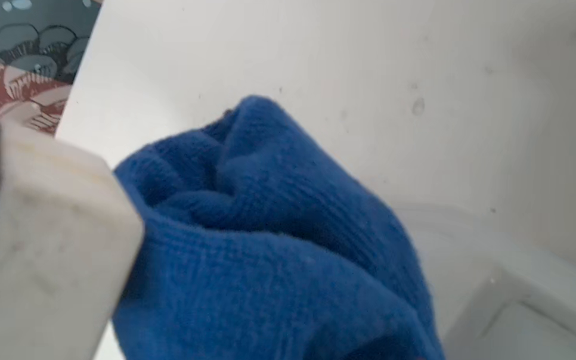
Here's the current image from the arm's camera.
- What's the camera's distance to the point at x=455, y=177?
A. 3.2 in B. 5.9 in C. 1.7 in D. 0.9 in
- B
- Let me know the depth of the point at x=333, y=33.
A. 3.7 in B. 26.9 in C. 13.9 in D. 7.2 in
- D
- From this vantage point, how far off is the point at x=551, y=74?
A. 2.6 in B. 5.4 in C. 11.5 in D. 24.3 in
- B
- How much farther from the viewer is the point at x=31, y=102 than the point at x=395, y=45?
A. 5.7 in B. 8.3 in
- B
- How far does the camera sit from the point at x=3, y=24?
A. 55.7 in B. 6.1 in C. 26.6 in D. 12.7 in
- D
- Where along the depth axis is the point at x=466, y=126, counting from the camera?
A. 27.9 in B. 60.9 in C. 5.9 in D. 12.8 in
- C
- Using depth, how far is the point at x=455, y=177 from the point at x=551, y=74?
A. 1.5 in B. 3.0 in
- A
